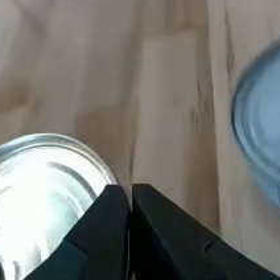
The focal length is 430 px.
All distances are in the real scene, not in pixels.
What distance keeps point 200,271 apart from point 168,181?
0.152 metres

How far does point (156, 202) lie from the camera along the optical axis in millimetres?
93

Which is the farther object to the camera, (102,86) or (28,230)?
(102,86)

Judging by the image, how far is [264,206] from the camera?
7.52 inches

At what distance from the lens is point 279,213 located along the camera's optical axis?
7.36 inches

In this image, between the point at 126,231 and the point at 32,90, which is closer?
the point at 126,231

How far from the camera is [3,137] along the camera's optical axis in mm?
287

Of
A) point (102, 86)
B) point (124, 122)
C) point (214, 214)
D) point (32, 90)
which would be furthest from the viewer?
point (32, 90)

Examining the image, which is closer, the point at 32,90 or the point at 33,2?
the point at 32,90

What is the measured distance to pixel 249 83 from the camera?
0.189 metres

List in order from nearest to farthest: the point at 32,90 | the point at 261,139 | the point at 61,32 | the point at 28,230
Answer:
the point at 261,139 → the point at 28,230 → the point at 32,90 → the point at 61,32

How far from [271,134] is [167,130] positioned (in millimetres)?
73

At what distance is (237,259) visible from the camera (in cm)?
6.9

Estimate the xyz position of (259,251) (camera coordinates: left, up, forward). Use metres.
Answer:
(-0.048, -0.045, 0.181)

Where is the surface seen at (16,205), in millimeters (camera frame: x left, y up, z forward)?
(71, -38, 241)

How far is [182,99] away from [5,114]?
134 mm

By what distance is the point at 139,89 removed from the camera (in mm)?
261

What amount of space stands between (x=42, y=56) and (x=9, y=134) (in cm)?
7.3

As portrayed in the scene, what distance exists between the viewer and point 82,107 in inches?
10.72

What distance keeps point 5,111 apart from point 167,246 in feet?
0.837

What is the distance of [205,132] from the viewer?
0.225 meters

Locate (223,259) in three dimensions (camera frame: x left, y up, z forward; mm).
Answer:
(-13, -19, 69)

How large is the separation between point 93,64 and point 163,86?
0.063 m
